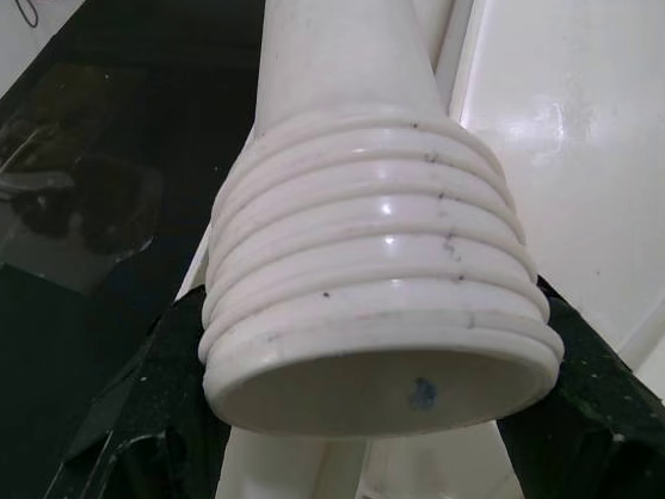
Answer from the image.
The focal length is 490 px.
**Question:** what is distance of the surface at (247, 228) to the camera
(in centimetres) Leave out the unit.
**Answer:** 6.5

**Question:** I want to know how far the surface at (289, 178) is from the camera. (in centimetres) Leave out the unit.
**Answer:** 6.5

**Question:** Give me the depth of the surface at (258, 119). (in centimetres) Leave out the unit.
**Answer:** 8.6

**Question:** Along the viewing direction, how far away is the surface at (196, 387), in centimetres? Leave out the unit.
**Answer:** 6.6

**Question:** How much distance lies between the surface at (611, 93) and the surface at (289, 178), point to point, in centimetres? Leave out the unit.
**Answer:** 14.5

